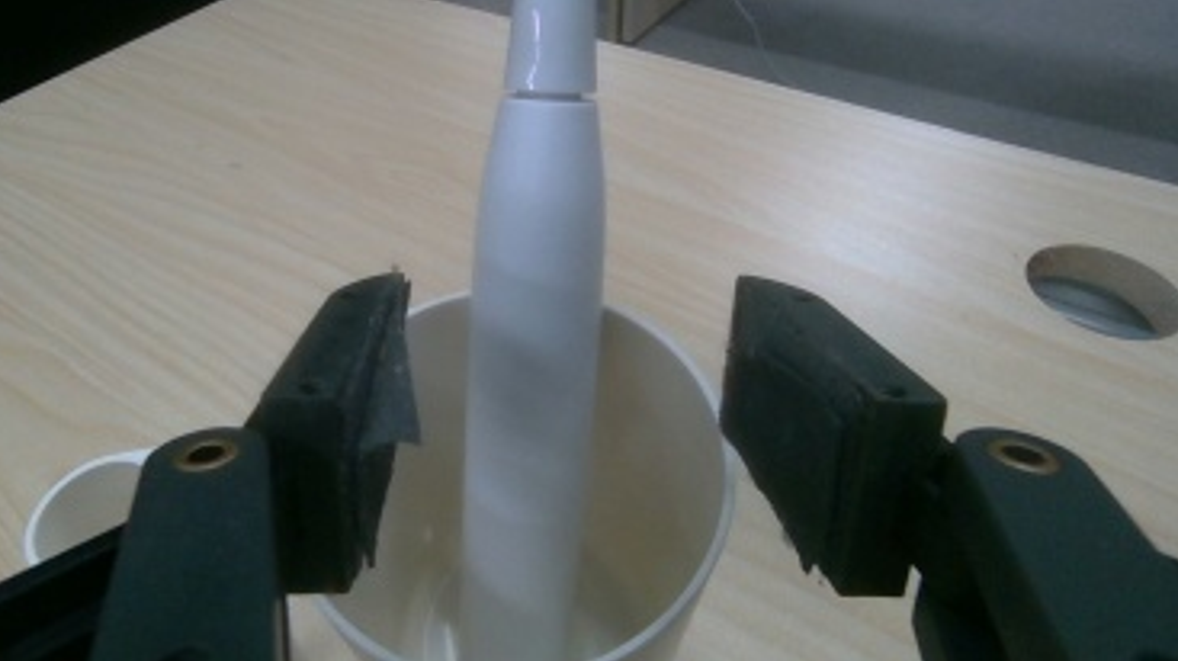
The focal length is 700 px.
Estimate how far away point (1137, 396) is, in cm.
22.8
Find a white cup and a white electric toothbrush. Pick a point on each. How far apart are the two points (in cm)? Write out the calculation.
White cup: pixel (662, 486), depth ~ 14.6 cm
White electric toothbrush: pixel (540, 223), depth ~ 11.4 cm
Gap across the image ~ 5.9 cm
Depth gap = 14.6 - 11.4 = 3.2 cm
Distance = sqrt(gap across the image**2 + depth gap**2) = sqrt(5.9**2 + 3.2**2) = 6.7 cm
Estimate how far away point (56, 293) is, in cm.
29.9
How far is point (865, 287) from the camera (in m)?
0.27
